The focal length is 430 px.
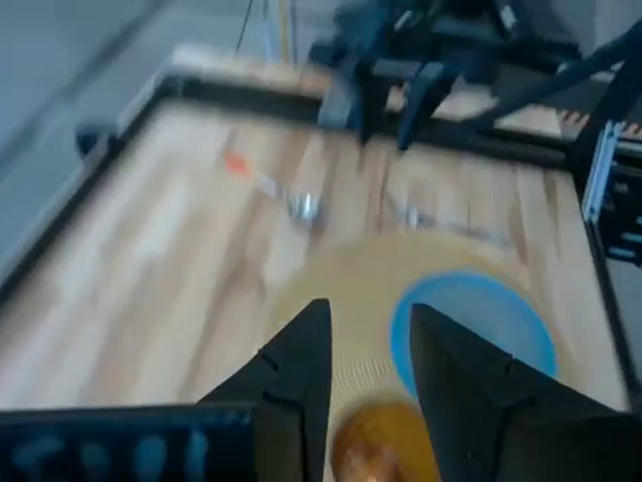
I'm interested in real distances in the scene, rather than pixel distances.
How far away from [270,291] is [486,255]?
0.301 m

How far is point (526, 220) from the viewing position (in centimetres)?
64.2

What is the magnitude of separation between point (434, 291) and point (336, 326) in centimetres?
12.2

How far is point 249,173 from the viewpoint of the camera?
67.3cm

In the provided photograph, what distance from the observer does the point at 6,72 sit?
222.9 cm

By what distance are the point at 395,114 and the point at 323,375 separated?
74.5 centimetres

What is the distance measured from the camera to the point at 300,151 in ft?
2.327

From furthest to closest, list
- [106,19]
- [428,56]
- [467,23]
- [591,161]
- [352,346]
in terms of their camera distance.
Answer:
1. [106,19]
2. [467,23]
3. [591,161]
4. [352,346]
5. [428,56]

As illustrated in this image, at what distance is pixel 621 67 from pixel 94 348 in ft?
2.591

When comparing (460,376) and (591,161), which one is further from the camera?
(591,161)

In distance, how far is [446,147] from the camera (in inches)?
28.88

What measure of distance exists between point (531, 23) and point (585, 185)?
36.8 cm

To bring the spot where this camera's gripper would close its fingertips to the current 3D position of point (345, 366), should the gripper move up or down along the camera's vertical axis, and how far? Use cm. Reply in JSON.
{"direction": "down", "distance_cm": 12.1}

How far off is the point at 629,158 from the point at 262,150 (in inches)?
24.45

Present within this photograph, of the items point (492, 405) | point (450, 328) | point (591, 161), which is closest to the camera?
point (492, 405)

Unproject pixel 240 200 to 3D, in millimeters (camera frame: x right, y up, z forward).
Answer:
(-117, 59, 636)

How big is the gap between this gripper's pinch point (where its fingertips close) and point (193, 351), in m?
0.425

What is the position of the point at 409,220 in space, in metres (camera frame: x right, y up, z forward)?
(0.130, 0.030, 0.627)

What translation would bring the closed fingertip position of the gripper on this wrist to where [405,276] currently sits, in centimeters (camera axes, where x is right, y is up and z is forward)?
(9.8, -2.7, 45.7)

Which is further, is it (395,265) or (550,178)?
(550,178)

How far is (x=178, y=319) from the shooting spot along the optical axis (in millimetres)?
514

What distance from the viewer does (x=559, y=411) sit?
0.057 m

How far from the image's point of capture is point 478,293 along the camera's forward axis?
19.40 inches

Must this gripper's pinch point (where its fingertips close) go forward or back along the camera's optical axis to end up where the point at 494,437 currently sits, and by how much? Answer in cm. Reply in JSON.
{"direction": "back", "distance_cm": 4.7}

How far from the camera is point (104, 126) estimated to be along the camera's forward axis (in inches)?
26.61

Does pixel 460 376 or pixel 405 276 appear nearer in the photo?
pixel 460 376

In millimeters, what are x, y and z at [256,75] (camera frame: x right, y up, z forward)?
(-122, 313, 828)
